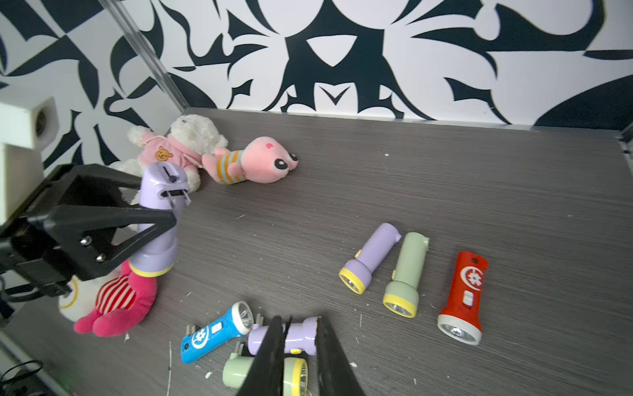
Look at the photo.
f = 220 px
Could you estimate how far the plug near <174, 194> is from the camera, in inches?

7.9

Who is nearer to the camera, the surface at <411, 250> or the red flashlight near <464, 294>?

red flashlight near <464, 294>

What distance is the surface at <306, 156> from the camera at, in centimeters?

56.2

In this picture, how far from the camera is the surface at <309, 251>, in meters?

0.428

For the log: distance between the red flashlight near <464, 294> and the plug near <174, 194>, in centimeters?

36.9

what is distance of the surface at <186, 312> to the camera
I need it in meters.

0.424

